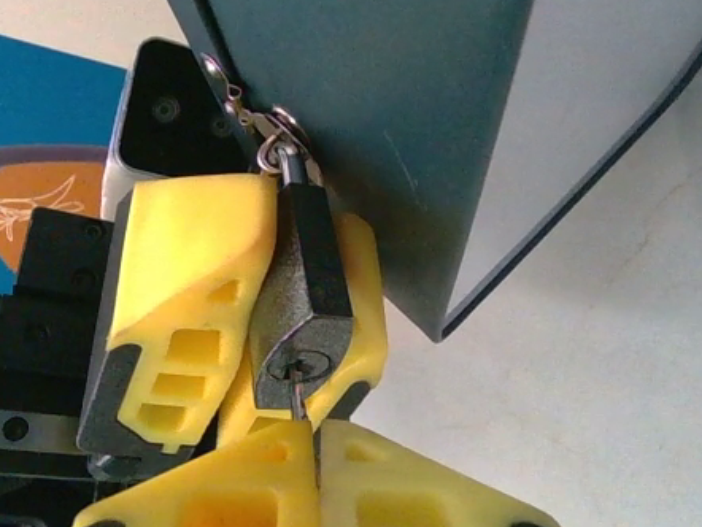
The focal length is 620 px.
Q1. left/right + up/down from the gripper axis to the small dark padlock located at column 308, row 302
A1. Left 0.1 cm, up 2.0 cm

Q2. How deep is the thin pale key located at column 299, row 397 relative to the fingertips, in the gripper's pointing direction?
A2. 1.7 cm

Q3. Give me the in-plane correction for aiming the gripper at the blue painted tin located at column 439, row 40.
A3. Right 1.4 cm, up 5.9 cm

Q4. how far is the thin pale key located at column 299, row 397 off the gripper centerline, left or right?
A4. Left 0.3 cm

